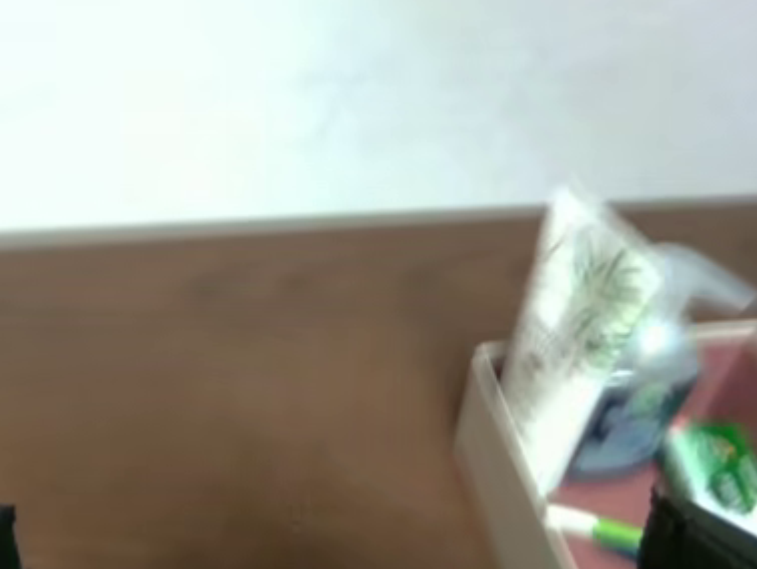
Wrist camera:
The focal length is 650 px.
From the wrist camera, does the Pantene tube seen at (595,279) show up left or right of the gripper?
right
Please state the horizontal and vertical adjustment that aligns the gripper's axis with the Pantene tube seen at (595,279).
right 0.125 m, down 0.046 m
